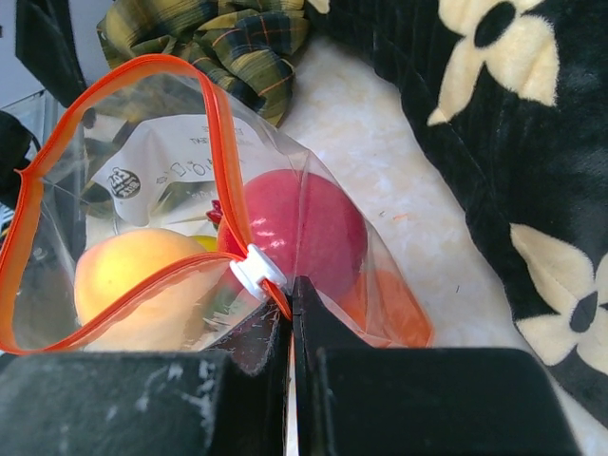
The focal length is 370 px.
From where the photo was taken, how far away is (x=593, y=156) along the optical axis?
0.750ft

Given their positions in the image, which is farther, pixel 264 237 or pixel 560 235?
pixel 560 235

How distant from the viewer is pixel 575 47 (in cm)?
23.9

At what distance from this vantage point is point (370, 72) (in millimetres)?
507

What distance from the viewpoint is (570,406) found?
0.27 meters

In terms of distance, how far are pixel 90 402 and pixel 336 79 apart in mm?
537

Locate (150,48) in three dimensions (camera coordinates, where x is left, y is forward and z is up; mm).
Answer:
(190, 456, 225)

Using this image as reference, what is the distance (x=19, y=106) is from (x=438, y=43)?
73.7cm

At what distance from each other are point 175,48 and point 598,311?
0.51 meters

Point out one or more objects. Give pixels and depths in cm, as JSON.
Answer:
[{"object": "white slider", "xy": [255, 268], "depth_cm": 12.2}, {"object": "red apple", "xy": [304, 233], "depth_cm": 15.6}]

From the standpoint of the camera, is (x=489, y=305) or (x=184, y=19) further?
(x=184, y=19)

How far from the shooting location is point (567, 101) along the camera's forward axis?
238 mm

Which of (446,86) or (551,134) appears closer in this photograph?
(551,134)

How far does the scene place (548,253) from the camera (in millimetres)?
247

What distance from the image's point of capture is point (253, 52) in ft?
1.43

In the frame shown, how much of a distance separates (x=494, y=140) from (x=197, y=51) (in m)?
0.36

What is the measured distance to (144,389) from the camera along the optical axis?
0.03 metres

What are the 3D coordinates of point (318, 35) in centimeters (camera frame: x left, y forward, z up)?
(-2.3, 57.5, 30.4)
